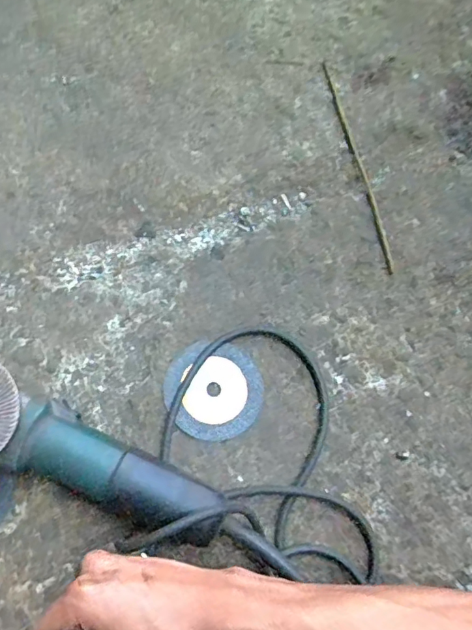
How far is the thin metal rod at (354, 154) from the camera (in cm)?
58.7
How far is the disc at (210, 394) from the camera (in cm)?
52.5
